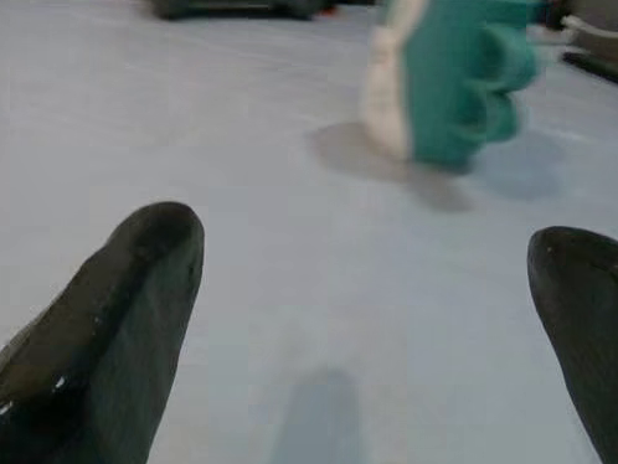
Input: The surface at (483, 67) is how far from the surface at (477, 81)? Roughly is fine.
Output: 7 millimeters
Input: The surface at (510, 0) is how far from the surface at (503, 111)? Roughly is fine.
Output: 52 millimeters
Input: The surface at (68, 294) is how far from the surface at (454, 387)? Roughly is fine.
Output: 129 millimeters
Input: Where along the depth axis is the surface at (454, 387), counting from the camera? Roughly is fine.
Output: 162 millimeters
Input: does the camera sit more than 100 millimeters from the surface at (68, 294)
Output: no
Input: depth from camera for the surface at (483, 67)
Roughly is fine.
Output: 242 millimeters
Input: Which one is closer to the lens, the surface at (117, 240) or the surface at (477, 81), in this image?
Output: the surface at (117, 240)
